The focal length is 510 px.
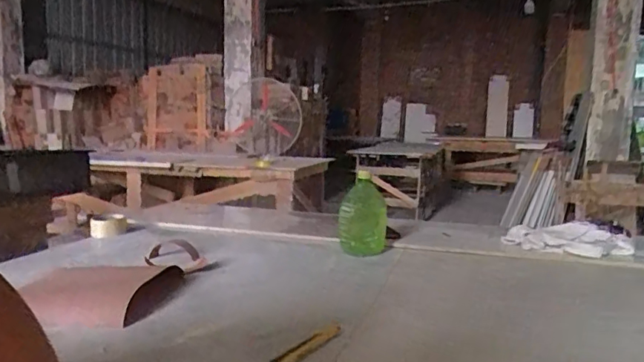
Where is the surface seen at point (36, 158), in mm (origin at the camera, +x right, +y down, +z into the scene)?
(-1024, -81, 1835)

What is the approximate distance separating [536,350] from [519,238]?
58.1 centimetres

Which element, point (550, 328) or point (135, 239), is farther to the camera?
point (135, 239)

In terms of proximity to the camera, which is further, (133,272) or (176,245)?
(176,245)

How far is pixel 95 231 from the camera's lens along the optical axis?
4.077 ft

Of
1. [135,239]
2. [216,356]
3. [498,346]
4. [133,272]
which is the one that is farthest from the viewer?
[135,239]

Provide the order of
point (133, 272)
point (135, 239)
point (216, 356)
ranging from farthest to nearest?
point (135, 239)
point (133, 272)
point (216, 356)

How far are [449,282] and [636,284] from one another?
352 millimetres

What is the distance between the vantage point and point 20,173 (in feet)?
5.852

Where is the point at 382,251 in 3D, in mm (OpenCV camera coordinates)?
(136, 159, 1151)

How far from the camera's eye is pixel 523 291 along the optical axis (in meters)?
0.947

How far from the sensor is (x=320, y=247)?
1205mm

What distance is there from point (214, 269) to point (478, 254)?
590 millimetres

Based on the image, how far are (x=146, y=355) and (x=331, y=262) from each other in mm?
517

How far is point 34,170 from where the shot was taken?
5.954 ft

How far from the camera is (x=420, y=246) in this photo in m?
1.223

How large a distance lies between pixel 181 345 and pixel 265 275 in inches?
13.57

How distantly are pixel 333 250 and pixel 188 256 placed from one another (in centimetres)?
32.3

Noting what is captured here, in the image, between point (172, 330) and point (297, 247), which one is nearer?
point (172, 330)

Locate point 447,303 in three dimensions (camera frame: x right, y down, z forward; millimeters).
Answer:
(210, 205, 853)

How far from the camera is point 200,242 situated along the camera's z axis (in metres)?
1.139

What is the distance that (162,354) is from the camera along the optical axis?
0.631m

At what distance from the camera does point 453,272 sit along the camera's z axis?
1.023 m
